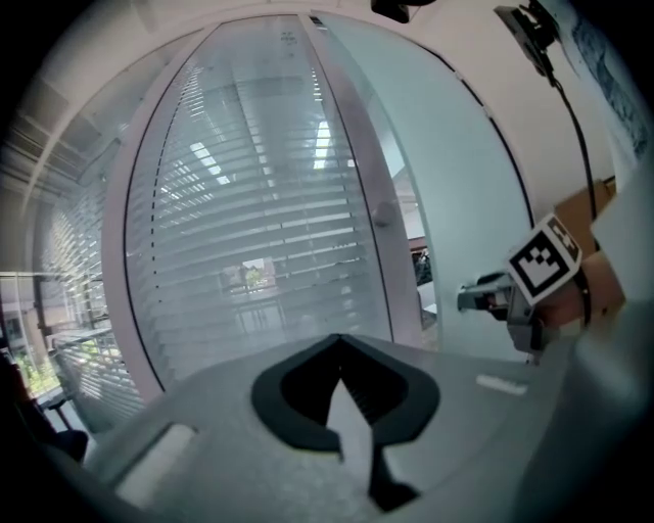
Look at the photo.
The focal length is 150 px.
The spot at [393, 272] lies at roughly 198 millimetres from the camera.
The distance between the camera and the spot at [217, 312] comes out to 160 millimetres.
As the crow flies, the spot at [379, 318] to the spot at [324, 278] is 94 millimetres.
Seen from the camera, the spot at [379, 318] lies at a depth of 196 millimetres.
